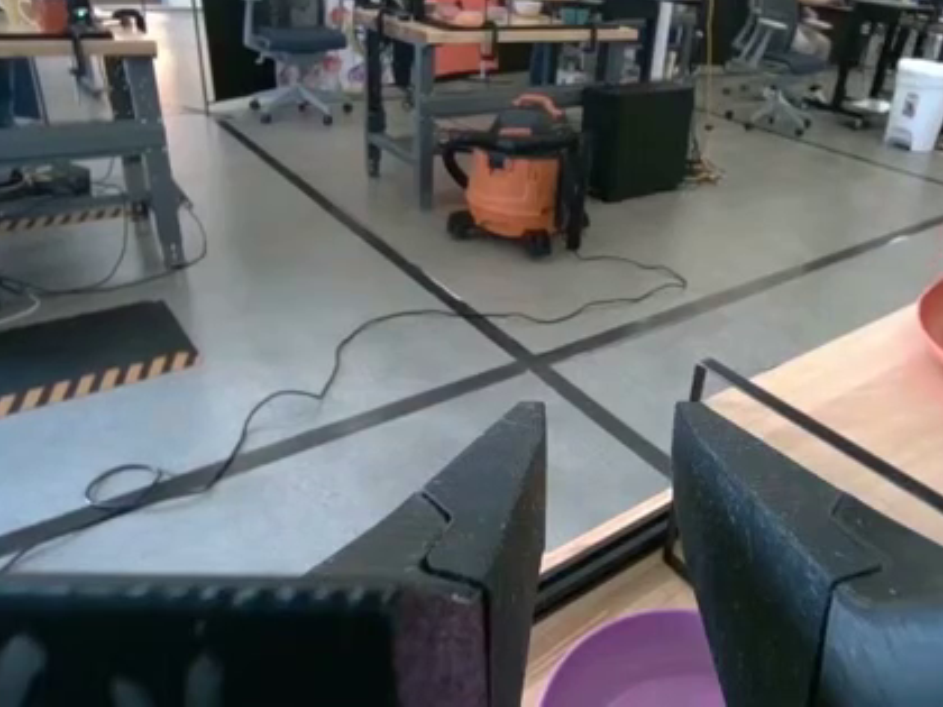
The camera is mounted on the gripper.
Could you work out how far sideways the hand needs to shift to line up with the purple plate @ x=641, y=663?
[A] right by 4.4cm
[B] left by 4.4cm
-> A
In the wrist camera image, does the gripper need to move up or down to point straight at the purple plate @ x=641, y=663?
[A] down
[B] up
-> A
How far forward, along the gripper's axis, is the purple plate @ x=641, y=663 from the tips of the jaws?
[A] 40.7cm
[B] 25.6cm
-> B
